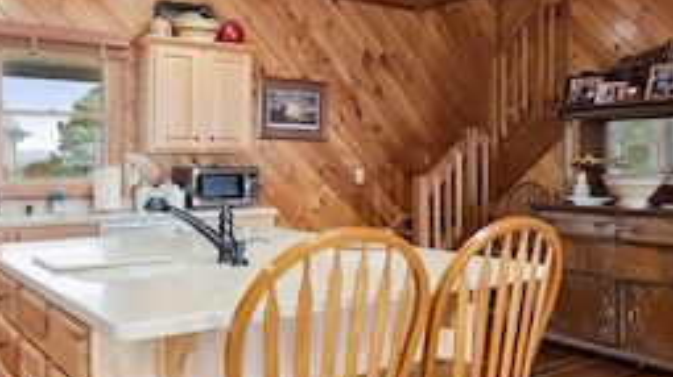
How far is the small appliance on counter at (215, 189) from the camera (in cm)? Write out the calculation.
Endpoints: (171, 180), (260, 180)
Real size ≈ 31.8 cm
Size in the image = 260 − 171 = 89 px
Focal length ≈ 720 px
Depth = focal length × real size / size in the image = 720 × 31.8 / 89 = 257.3 cm
